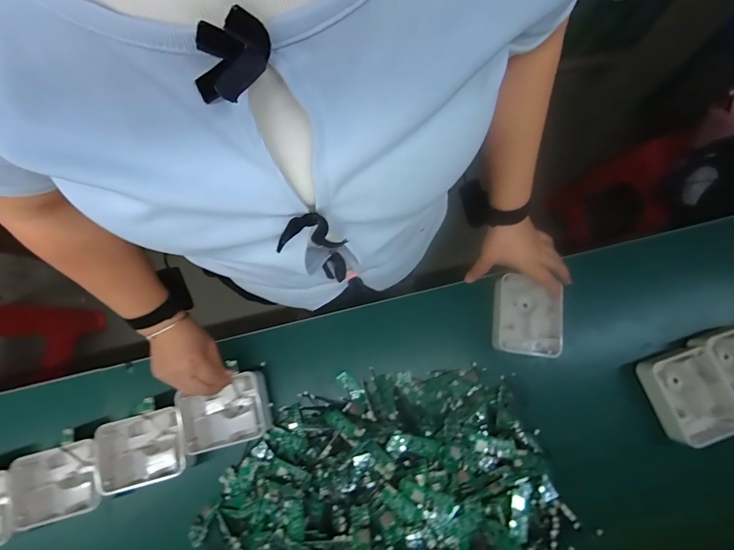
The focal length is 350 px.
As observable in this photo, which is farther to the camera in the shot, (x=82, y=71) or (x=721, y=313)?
(x=721, y=313)

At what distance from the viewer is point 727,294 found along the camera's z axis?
2.079ft

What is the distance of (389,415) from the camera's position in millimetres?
538

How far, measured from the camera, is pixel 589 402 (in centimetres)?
69.5

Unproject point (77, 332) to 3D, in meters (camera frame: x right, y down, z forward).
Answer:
(-0.976, 0.196, 1.185)

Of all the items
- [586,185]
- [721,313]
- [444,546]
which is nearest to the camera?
[444,546]

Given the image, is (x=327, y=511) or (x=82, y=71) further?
(x=327, y=511)

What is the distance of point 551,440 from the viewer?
2.439 feet

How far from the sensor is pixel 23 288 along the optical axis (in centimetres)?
125.3

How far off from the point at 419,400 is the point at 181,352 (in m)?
0.350

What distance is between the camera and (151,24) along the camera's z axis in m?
0.149

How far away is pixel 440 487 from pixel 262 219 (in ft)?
1.443

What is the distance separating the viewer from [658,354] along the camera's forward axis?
0.561m

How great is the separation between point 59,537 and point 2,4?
3.399ft

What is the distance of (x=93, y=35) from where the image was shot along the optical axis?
148 mm

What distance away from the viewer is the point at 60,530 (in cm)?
75.2

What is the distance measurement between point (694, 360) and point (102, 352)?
1.589 m

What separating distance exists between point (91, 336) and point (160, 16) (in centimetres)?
141.8

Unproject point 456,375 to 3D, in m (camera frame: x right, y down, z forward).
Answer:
(0.144, 0.162, 0.565)

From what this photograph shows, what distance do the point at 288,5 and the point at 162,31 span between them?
5.5 centimetres

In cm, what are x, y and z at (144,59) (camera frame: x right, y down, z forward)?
(-9.9, -9.6, 15.7)

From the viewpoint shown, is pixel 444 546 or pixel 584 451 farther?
pixel 584 451

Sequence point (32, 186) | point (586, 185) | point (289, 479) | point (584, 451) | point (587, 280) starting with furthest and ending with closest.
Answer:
point (586, 185) > point (587, 280) > point (584, 451) > point (289, 479) > point (32, 186)
